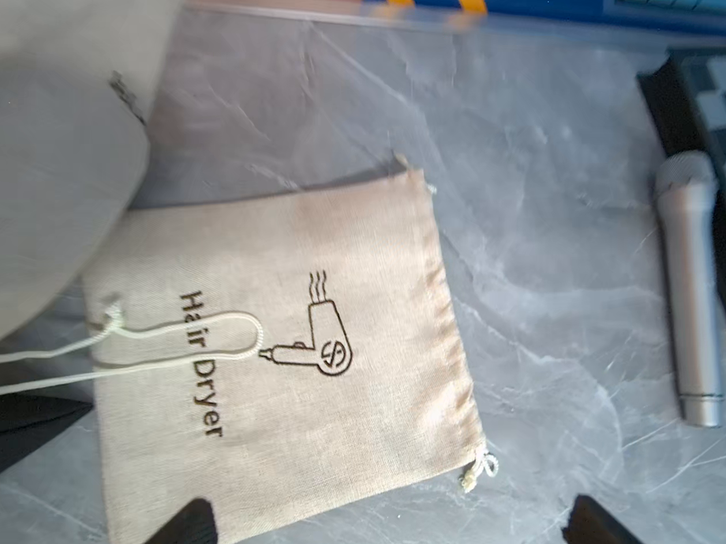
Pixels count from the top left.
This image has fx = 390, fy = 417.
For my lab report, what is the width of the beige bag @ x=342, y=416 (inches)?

It measures about 9.4in.

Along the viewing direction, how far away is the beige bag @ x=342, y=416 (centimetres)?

27.0cm or so.

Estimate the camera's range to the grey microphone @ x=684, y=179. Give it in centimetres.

35.6cm from the camera.

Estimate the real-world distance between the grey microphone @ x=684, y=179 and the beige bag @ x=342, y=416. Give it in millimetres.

Estimated: 363mm.

